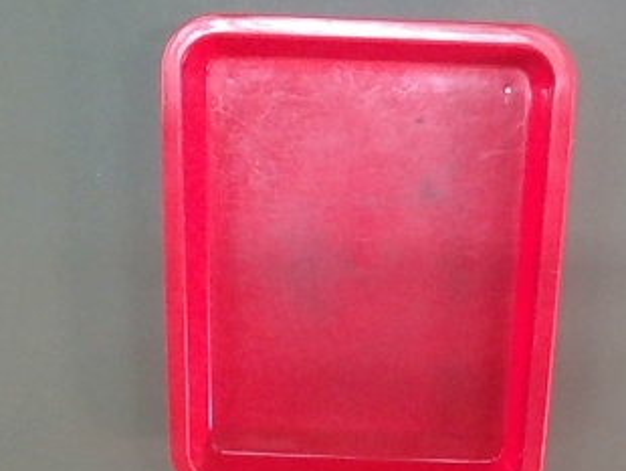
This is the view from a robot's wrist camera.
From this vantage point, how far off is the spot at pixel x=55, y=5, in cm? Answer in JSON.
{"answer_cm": 54.5}

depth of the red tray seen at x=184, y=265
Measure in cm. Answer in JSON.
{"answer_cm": 54.0}

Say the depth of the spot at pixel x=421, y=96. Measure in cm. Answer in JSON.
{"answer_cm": 52.9}

